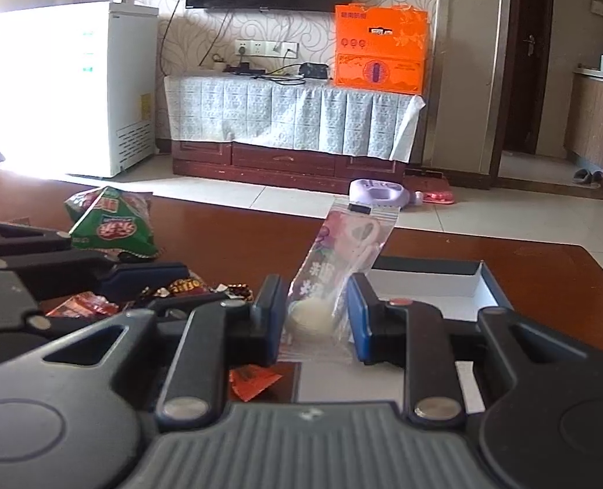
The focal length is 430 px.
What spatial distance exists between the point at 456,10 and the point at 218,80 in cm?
128.3

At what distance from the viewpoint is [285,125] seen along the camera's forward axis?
1953 millimetres

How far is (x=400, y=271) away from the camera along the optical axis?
0.418 metres

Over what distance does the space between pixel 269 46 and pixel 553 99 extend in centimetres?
252.5

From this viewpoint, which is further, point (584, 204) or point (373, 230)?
point (584, 204)

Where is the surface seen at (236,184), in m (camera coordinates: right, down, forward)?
(-0.318, -0.290, 2.112)

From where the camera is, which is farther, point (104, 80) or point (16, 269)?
point (104, 80)

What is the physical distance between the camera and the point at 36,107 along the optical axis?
192.9cm

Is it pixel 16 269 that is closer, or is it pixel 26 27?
pixel 16 269

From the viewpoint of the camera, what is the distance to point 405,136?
1.834 m

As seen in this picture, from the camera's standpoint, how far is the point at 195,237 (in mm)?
515

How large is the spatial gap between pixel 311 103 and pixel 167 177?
0.843 metres

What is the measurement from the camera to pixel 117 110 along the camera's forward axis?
1.951 m

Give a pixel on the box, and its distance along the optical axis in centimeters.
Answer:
[481,287], 40.2 centimeters

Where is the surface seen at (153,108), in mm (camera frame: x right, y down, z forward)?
(-880, -780, 2372)

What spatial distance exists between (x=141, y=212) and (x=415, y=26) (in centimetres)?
158.9

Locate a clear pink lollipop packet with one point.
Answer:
(347, 255)

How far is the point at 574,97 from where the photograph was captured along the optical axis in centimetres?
300.5

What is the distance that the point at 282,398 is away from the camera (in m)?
0.296
